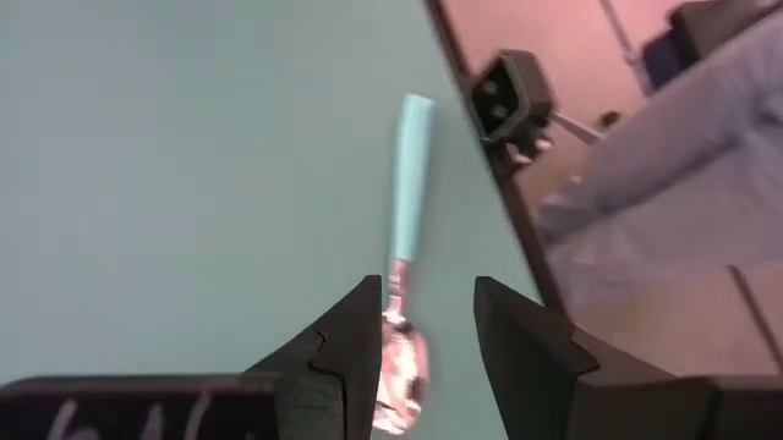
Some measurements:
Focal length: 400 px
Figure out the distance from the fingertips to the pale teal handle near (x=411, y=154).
I'd put it at 14.6 cm.

